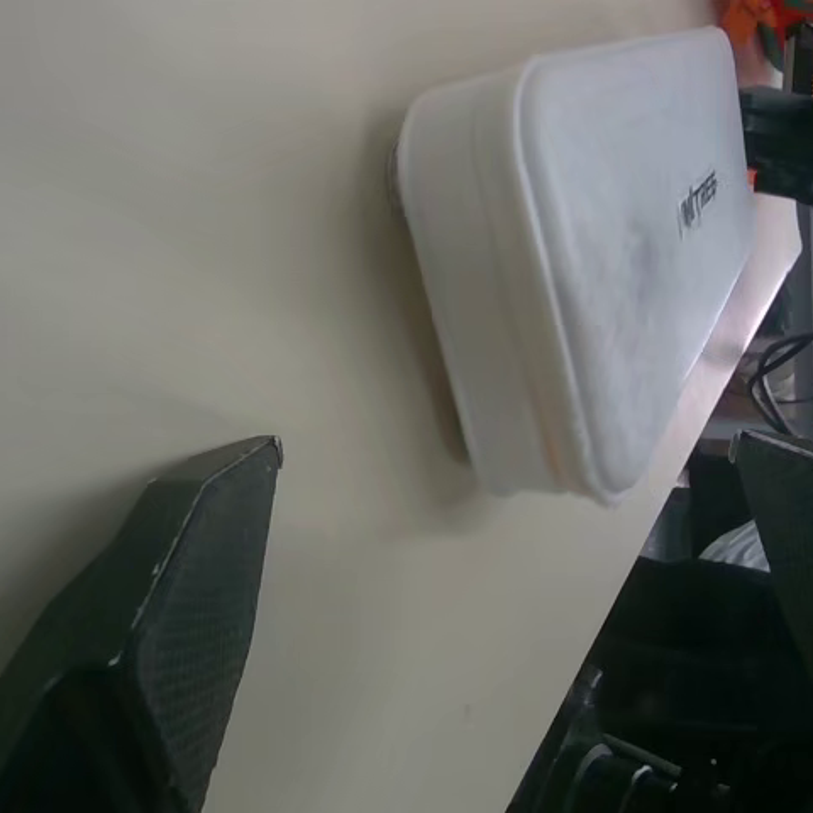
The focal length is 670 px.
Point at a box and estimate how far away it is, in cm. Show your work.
Pixel: (602, 254)
Endpoints: (553, 54), (624, 490)
Size in the image = sqrt((624 - 553)**2 + (490 - 54)**2) = 442 px
True size ~ 7.6 cm
Depth = focal length * true size / size in the image = 670 * 7.6 / 442 = 11.5 cm
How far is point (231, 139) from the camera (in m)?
0.094
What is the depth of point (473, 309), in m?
0.118
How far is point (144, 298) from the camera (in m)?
0.085
